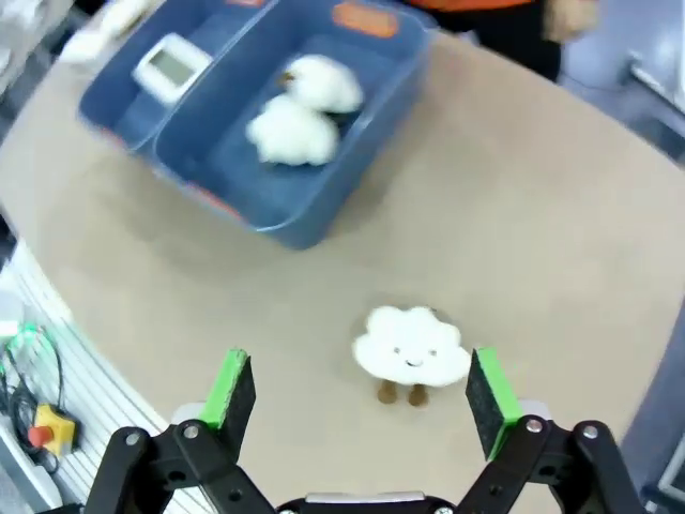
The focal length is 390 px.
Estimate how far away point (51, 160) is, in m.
0.535
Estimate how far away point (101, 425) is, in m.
0.561
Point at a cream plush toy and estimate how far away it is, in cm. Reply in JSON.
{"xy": [408, 347], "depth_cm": 32.6}
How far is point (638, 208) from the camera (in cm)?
35.3
